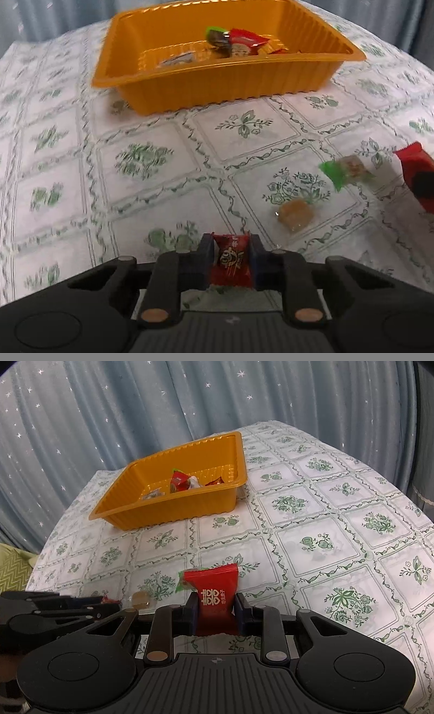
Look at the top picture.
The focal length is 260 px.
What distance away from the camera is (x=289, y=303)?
65mm

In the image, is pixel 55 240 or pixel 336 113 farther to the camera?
pixel 336 113

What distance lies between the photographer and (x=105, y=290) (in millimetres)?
70

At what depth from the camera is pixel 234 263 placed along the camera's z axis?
0.133 metres

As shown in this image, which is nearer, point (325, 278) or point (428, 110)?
point (325, 278)

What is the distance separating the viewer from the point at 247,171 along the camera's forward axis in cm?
21.4

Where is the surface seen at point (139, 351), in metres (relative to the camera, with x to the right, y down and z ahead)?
(-0.018, 0.038, 0.047)

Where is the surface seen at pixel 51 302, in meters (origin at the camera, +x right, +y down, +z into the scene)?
(-0.049, 0.036, 0.059)

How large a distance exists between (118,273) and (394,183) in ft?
0.738

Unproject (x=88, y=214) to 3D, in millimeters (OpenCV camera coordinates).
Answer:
(-104, 30, 193)

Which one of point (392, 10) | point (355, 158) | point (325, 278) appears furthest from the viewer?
point (392, 10)

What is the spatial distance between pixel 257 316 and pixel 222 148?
181 millimetres

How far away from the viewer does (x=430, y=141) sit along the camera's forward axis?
227 millimetres

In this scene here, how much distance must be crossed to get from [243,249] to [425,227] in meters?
0.162

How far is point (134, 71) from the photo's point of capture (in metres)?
0.302

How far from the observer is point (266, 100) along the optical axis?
0.273 m

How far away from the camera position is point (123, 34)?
0.296m

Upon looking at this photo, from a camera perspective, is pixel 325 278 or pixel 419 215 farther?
pixel 419 215

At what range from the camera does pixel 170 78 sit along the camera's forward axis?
0.717 ft

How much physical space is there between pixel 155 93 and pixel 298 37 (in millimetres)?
225

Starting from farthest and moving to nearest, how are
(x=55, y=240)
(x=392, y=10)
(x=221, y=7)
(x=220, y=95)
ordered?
(x=392, y=10) → (x=221, y=7) → (x=220, y=95) → (x=55, y=240)

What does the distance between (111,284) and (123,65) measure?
0.260m

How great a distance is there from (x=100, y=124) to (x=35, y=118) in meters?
0.113
